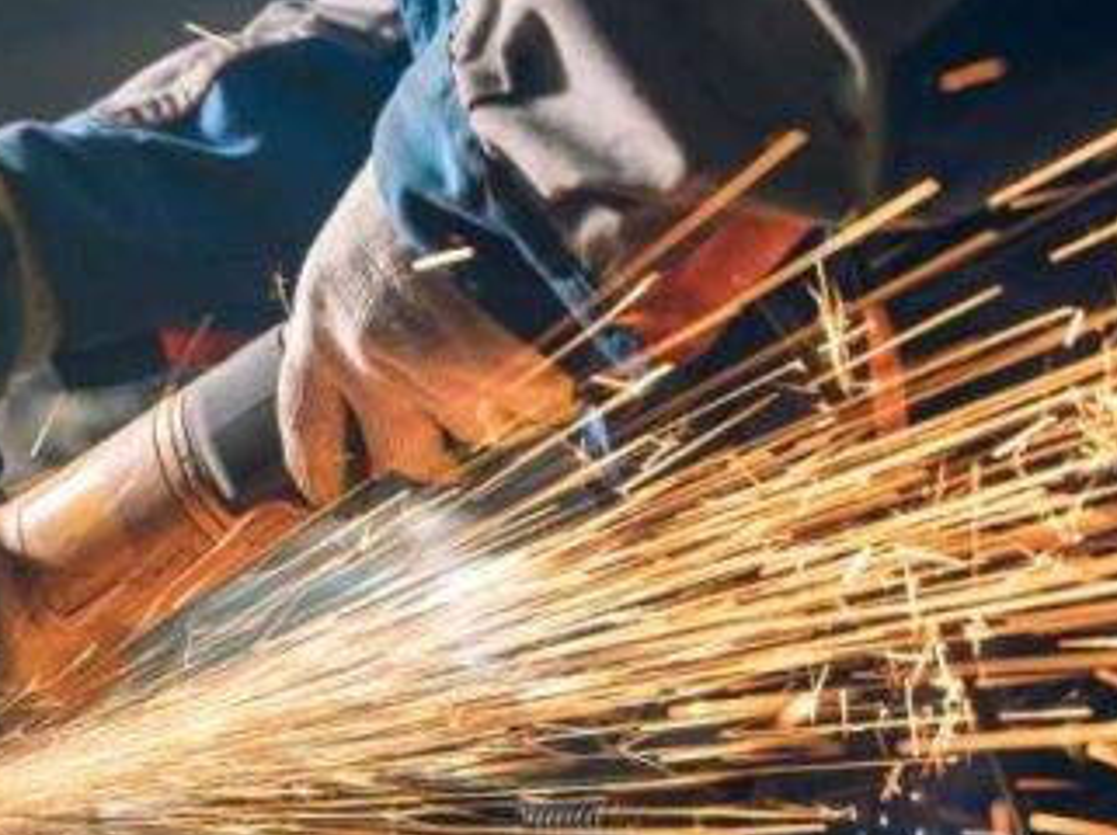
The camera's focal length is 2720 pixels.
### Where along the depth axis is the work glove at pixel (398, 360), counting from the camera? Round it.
92 cm.

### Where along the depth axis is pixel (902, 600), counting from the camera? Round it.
93 cm.

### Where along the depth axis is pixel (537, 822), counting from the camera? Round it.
93 cm.

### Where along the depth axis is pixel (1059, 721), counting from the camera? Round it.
92 cm.

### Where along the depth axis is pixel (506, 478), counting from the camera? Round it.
101 cm.

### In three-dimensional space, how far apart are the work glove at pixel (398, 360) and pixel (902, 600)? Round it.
19 cm.

